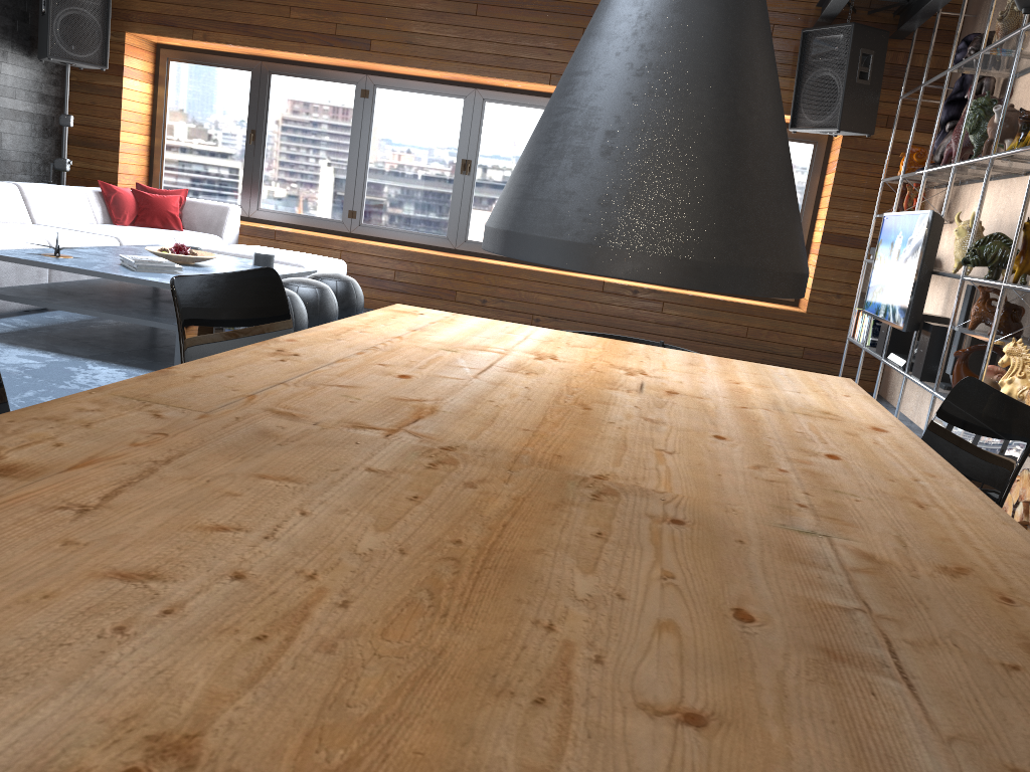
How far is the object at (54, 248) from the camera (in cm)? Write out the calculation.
Opposite edges: (58, 232), (72, 258)
Real span ≈ 15.1 cm
Span in the image = sqrt((72 - 58)^2 + (258 - 232)^2) = 30 px
Focal length ≈ 890 px
Distance = focal length * real span / span in the image = 890 * 15.1 / 30 = 448.0 cm
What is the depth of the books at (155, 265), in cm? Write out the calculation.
Opposite edges: (120, 262), (182, 268)
Real span ≈ 32.5 cm
Span in the image = sqrt((182 - 120)^2 + (268 - 262)^2) = 62 px
Distance = focal length * real span / span in the image = 890 * 32.5 / 62 = 466.5 cm
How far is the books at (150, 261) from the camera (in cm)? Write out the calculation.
Opposite edges: (121, 261), (180, 265)
Real span ≈ 30.3 cm
Span in the image = sqrt((180 - 121)^2 + (265 - 261)^2) = 59 px
Distance = focal length * real span / span in the image = 890 * 30.3 / 59 = 457.1 cm
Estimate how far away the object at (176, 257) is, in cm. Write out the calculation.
Opposite edges: (149, 251), (215, 254)
Real span ≈ 38.2 cm
Span in the image = sqrt((215 - 149)^2 + (254 - 251)^2) = 66 px
Distance = focal length * real span / span in the image = 890 * 38.2 / 66 = 515.1 cm
